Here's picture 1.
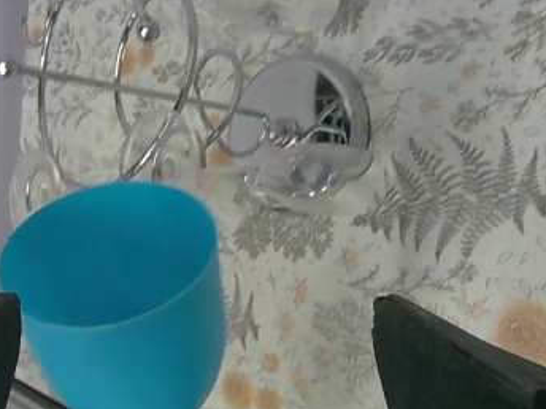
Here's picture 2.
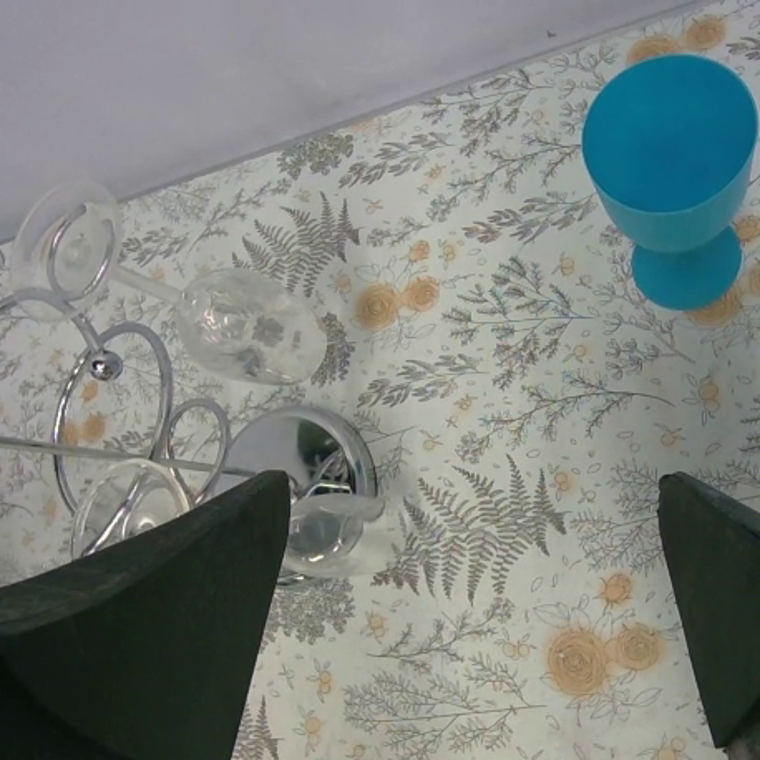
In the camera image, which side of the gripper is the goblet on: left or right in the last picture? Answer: right
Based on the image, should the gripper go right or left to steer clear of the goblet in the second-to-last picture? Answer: right
